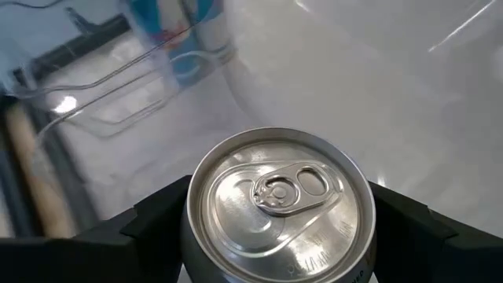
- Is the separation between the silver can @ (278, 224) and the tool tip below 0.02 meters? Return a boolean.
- False
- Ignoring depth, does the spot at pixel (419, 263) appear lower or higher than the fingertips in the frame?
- The spot at pixel (419, 263) is lower in the frame.
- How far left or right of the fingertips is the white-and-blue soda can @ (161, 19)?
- Best guess: 10.6 centimeters to the left.
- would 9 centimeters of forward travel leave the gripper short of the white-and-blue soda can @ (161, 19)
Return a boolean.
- True
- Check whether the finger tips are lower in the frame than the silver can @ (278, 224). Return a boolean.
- False.
